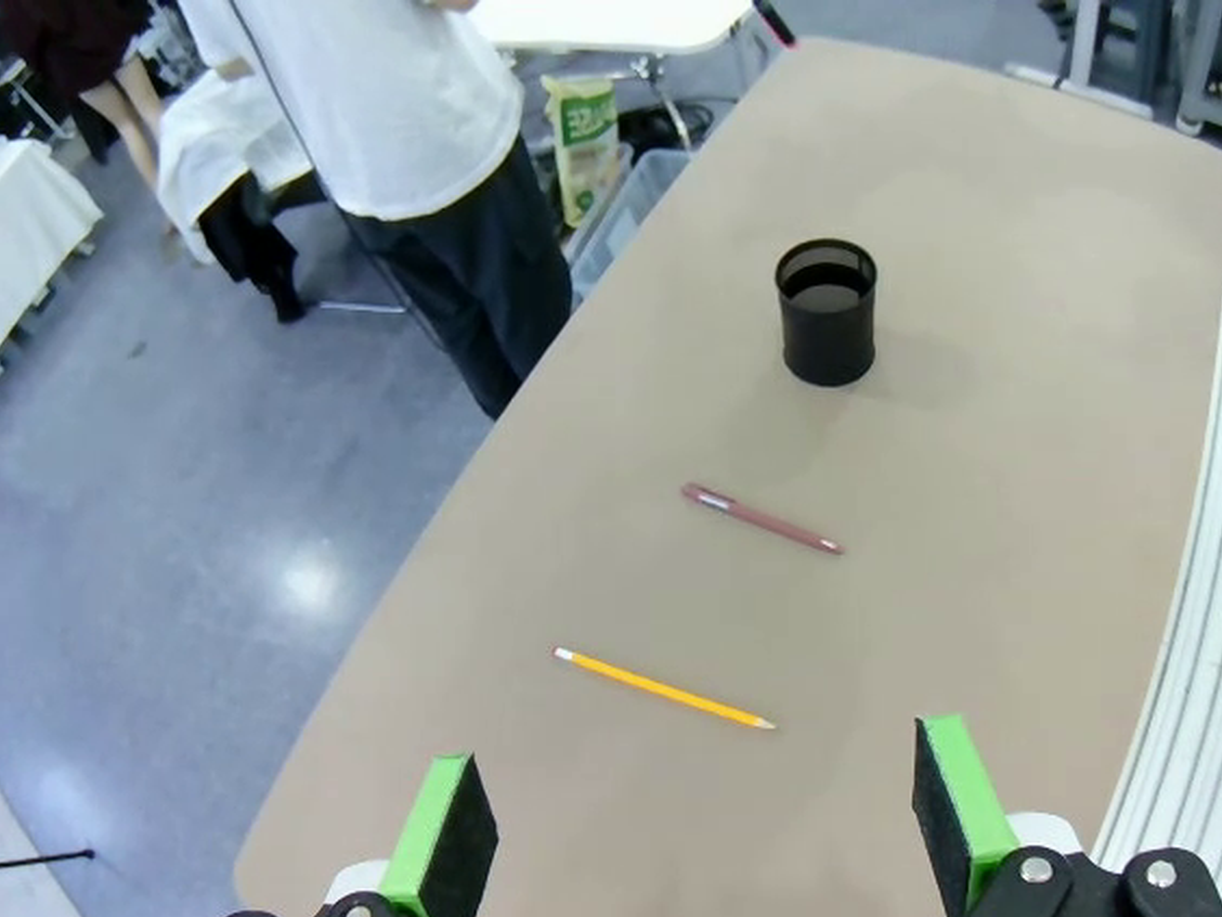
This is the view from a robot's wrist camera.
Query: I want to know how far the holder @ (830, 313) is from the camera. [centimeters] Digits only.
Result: 58.5
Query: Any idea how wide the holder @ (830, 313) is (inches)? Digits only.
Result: 3.0
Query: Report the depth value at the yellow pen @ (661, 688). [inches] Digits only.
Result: 22.9
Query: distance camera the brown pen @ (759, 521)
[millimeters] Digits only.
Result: 628
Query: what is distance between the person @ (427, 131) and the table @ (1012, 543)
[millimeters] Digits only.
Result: 913
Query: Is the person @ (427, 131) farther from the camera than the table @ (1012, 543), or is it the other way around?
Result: person
